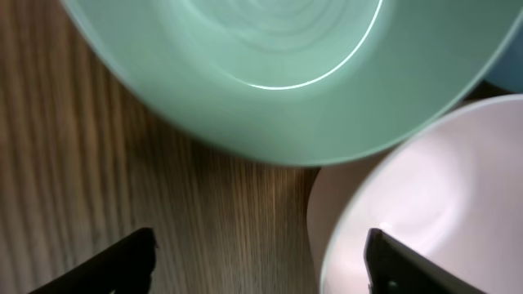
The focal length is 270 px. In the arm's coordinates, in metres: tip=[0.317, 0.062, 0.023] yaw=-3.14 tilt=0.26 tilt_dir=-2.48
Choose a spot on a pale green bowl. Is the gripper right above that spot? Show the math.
Pale green bowl: pixel (297, 101)
Where the gripper would land: (244, 193)
Gap right in the image: about 0.021 m
Gap up in the image: about 0.046 m
Image right, in the arm's axes = (cos(yaw), sin(yaw)) = (cos(-3.14), sin(-3.14)) = (-1.000, -0.002)
Image up, in the arm's axes = (-sin(yaw), cos(yaw)) = (0.002, -1.000)
Move = gap right * image right + gap up * image up = 0.021 * (-1.000, -0.002) + 0.046 * (0.002, -1.000) = (-0.021, -0.046) m
Goal = tip + move = (0.317, 0.062) + (-0.021, -0.046) = (0.296, 0.016) m
Length of the move = sqrt((-0.021)^2 + (-0.046)^2) = 0.051 m
Lined up (within 0.02 m)? 0.051 >= 0.02, so no
